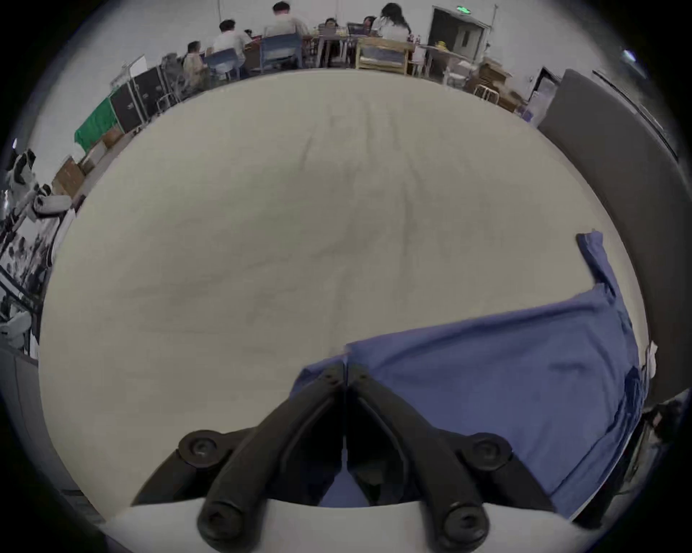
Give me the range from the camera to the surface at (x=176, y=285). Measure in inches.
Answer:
5.8 in
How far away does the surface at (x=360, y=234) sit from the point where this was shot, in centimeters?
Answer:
17.4 cm
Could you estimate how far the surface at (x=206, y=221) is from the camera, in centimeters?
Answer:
17.8 cm
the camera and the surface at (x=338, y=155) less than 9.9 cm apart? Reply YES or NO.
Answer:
NO
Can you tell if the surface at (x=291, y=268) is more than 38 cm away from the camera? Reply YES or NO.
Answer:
NO
